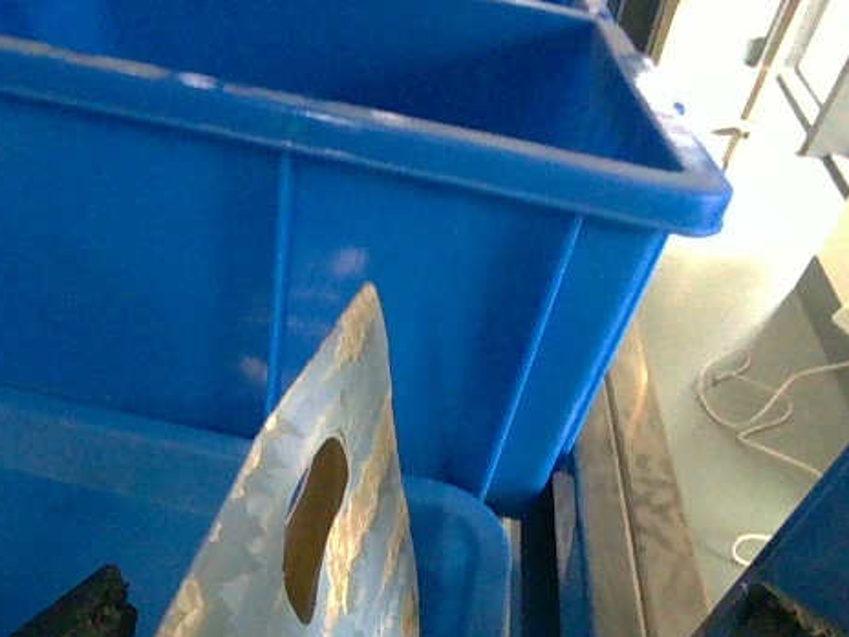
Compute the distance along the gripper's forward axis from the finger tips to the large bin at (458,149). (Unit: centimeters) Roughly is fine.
approximately 17 cm

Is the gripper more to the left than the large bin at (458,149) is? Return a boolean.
true

